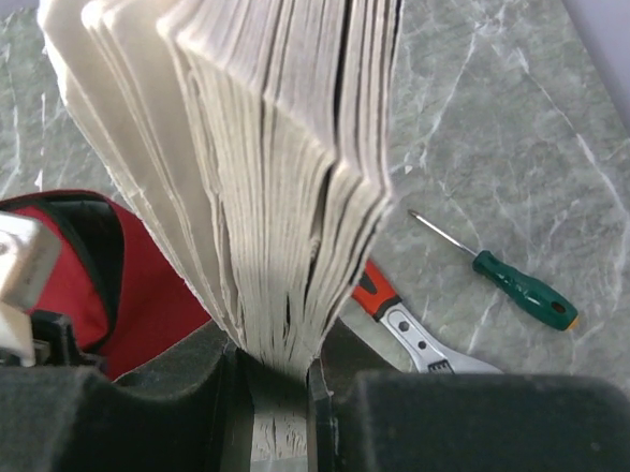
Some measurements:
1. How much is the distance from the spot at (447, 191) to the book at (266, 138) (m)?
0.387
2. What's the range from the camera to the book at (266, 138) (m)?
0.074
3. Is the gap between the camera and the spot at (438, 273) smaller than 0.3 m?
no
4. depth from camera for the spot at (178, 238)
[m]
0.089
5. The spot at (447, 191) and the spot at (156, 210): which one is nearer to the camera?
spot at (156, 210)
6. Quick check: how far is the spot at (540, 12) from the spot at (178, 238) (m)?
0.523
